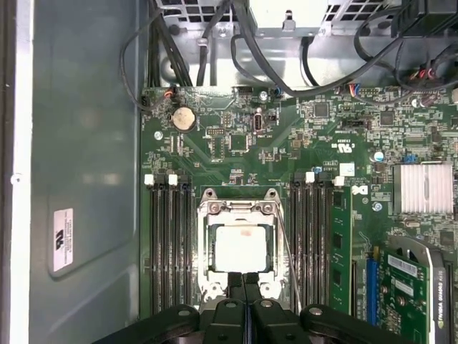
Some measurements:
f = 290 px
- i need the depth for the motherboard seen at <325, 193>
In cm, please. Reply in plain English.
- The camera is 24.7 centimetres from the motherboard seen at <325, 193>.
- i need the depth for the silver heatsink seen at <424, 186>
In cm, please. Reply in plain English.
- The camera is 23.9 centimetres from the silver heatsink seen at <424, 186>.
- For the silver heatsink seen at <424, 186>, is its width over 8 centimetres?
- No
